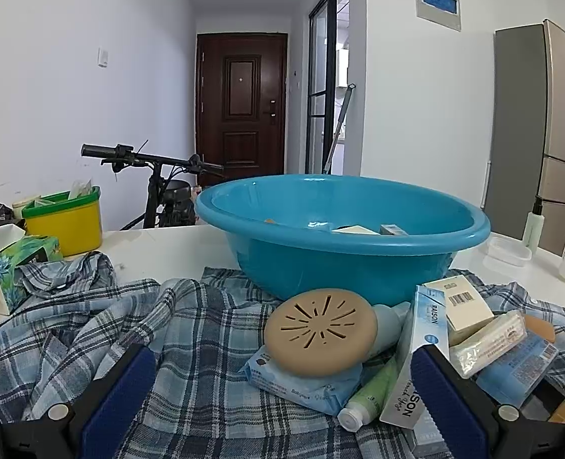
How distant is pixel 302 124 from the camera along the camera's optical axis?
10.915ft

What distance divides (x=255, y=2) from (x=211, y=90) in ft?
4.344

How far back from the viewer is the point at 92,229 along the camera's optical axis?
0.429m

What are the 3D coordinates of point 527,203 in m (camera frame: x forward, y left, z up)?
(1.346, -1.386, 0.184)

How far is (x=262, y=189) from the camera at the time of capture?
46.7 centimetres

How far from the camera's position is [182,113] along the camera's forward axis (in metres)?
3.008

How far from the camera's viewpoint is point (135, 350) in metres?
0.092

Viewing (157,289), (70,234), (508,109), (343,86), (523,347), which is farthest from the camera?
(343,86)

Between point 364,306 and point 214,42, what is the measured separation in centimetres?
431.1

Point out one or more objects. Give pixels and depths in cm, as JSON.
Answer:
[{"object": "plaid shirt", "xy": [194, 419], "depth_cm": 17.4}, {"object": "tan round disc", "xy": [320, 332], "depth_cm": 20.5}, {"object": "blue basin", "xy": [342, 239], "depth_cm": 21.5}, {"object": "yellow-green tub", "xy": [65, 217], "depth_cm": 38.7}, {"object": "green tube", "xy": [371, 393], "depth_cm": 17.6}, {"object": "RAISON box", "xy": [413, 360], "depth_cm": 10.3}]

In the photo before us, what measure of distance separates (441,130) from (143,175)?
184.3 cm

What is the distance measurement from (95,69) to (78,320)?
1.251m

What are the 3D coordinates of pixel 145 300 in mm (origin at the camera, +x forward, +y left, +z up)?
(259, 127, -63)

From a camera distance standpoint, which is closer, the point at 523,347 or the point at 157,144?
the point at 523,347

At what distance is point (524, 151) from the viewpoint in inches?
52.19

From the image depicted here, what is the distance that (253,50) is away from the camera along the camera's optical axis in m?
3.631

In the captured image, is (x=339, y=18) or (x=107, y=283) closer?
(x=107, y=283)

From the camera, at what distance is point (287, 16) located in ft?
11.353
